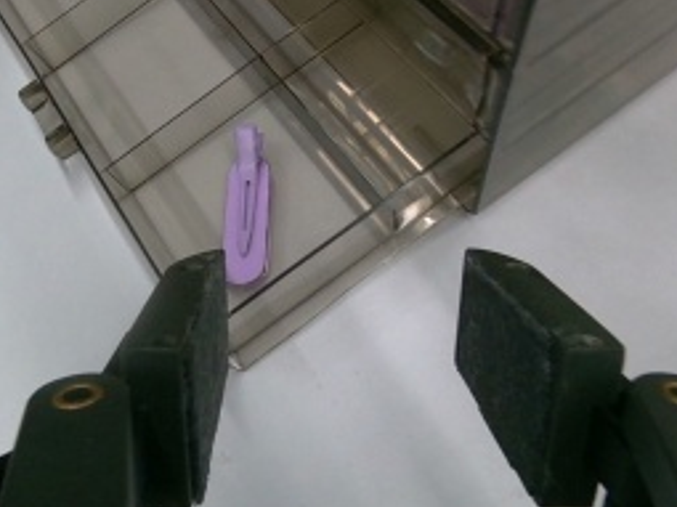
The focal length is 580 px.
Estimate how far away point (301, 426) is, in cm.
16.9
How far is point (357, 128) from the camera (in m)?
0.20
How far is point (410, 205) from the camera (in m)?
0.18
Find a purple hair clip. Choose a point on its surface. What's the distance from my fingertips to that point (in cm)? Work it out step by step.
Where the fingertips would meet: at (344, 298), depth ~ 11.2 cm
Purple hair clip: at (248, 208), depth ~ 19.0 cm
Ahead = object depth - fingertip depth = 19.0 - 11.2 = 7.8 cm
Right of the fingertips ~ -2.5 cm
Down from the fingertips ~ -2.5 cm
Distance = sqrt(ahead**2 + right**2 + down**2) = sqrt(7.8**2 + (-2.5)**2 + (-2.5)**2) = 8.6 cm
